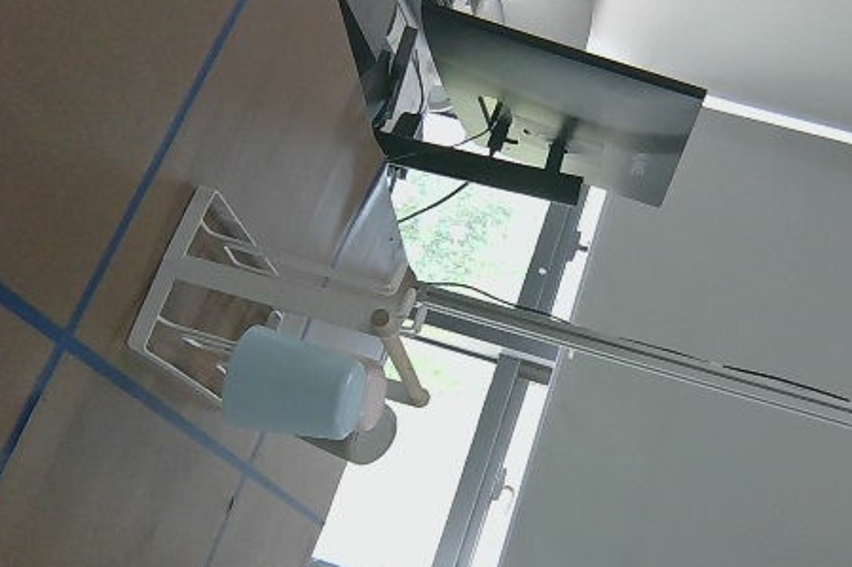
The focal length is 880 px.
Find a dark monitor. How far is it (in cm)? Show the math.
Pixel: (564, 109)
Opposite edges: (437, 68), (684, 149)
Apparent span = √((684 - 437)² + (149 - 68)²) = 260 px
Physical span ≈ 31.5 cm
Depth = focal length · physical span / apparent span = 880 · 31.5 / 260 = 106.6 cm
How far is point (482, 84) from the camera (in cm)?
108.2
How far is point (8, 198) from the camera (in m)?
0.47
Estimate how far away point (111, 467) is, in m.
0.65
